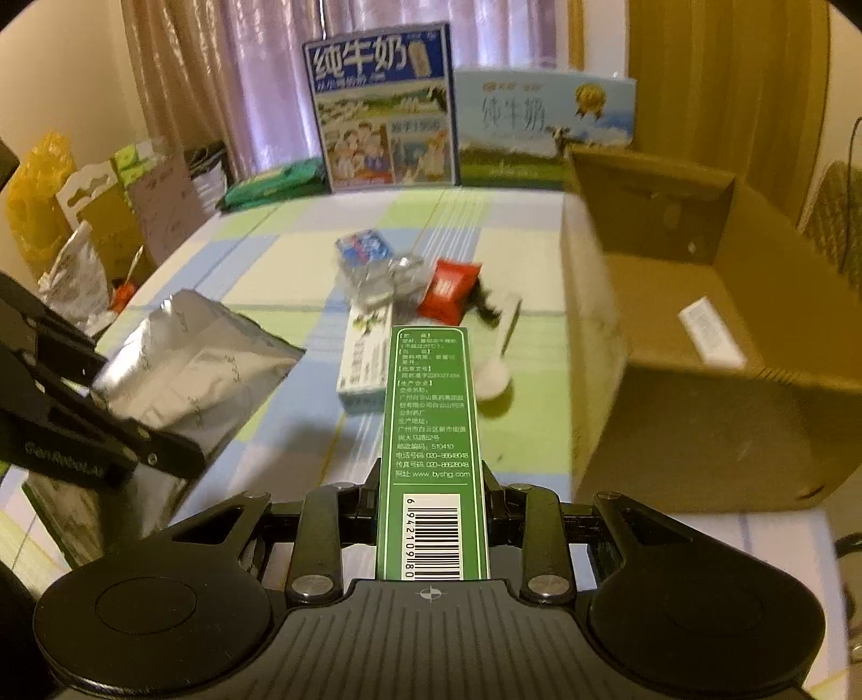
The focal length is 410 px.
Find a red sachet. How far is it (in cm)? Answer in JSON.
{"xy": [447, 288], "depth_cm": 37.1}
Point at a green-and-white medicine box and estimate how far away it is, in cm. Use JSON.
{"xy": [429, 431], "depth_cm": 11.5}
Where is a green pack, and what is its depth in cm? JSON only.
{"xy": [275, 183], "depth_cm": 61.6}
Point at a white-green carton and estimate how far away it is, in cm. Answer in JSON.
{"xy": [364, 356], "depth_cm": 31.1}
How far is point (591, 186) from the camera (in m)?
0.381
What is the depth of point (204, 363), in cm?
18.4
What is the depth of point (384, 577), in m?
0.087
